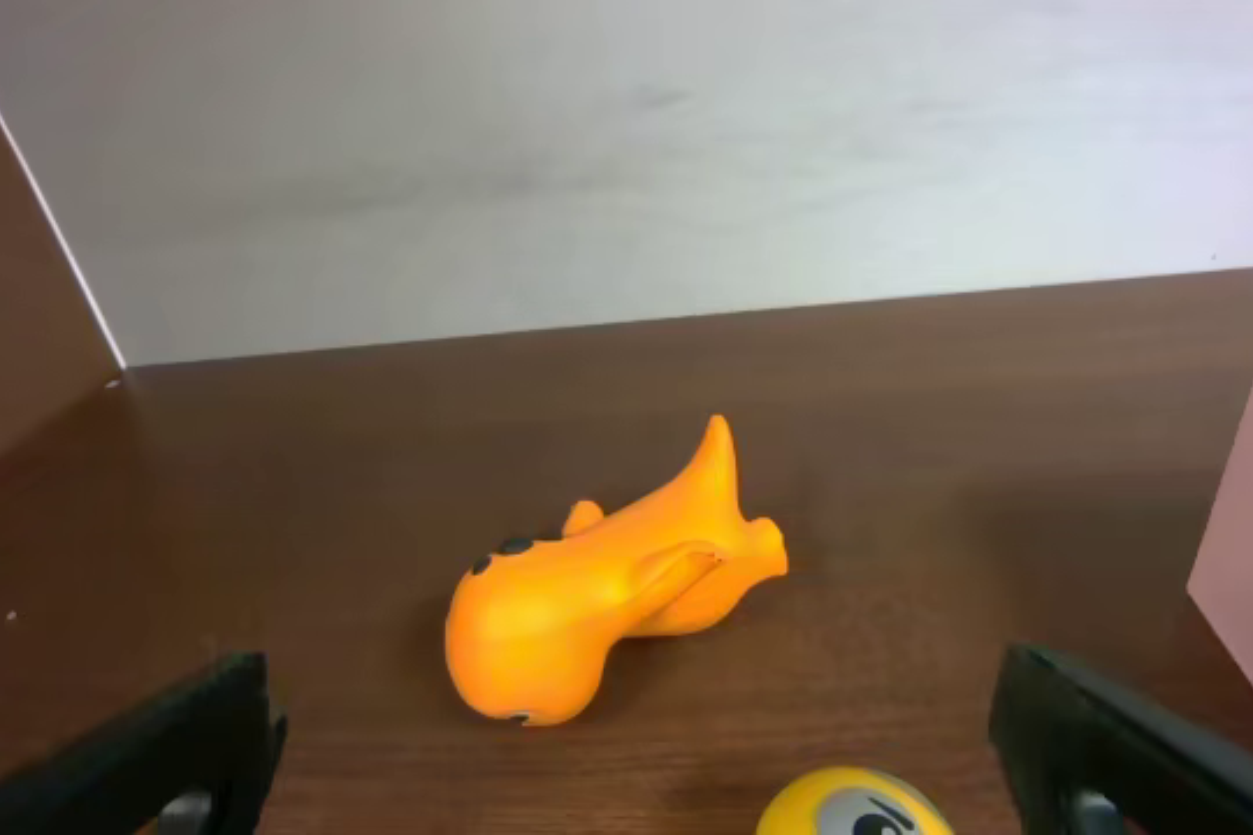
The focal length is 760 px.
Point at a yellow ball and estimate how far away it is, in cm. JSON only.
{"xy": [838, 801], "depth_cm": 19.5}
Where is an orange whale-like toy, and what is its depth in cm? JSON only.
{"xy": [648, 569], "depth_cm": 28.2}
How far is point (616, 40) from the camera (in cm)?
53.0
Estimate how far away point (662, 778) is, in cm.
27.0
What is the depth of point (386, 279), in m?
0.634
